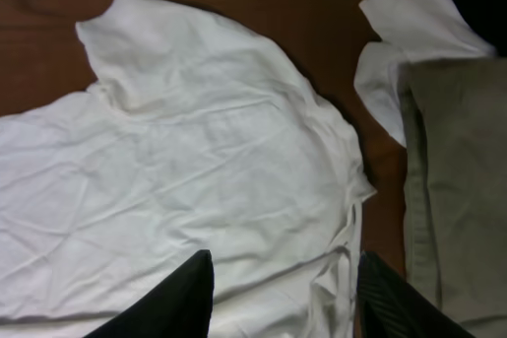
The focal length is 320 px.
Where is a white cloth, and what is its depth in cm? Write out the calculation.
Location: (413, 17)
Edges: (360, 96), (453, 3)
Size in pixels = sqrt((453 - 360)^2 + (96 - 3)^2) = 132 px
Real size: about 12.6 cm
Distance from the camera = focal length * real size / size in pixels = 320 * 12.6 / 132 = 30.5 cm
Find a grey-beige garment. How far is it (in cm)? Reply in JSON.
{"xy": [503, 115], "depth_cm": 24.5}
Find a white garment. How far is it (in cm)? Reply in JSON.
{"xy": [184, 160], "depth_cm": 32.0}
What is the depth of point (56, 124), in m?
0.33
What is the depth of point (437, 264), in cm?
25.9
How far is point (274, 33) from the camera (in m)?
0.33
